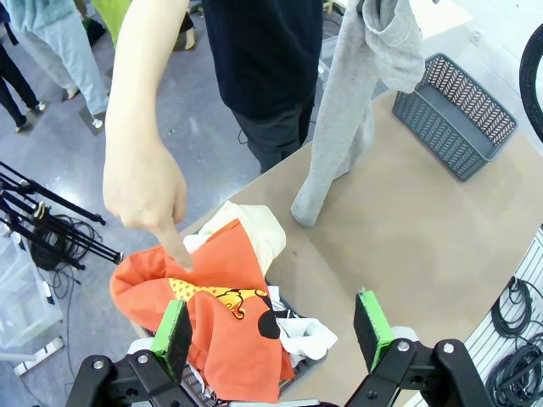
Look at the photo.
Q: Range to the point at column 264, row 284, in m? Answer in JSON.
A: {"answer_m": 0.456}
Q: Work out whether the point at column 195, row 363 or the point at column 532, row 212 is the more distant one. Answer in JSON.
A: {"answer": "point at column 532, row 212"}
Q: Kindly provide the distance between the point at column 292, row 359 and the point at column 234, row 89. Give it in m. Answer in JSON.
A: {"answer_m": 0.614}
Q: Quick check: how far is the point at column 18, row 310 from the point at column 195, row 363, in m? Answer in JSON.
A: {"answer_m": 1.763}
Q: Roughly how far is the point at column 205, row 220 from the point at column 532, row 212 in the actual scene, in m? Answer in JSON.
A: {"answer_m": 0.877}
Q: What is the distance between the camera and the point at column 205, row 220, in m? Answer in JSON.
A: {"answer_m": 0.668}
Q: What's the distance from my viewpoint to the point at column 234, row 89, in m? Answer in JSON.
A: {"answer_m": 0.723}
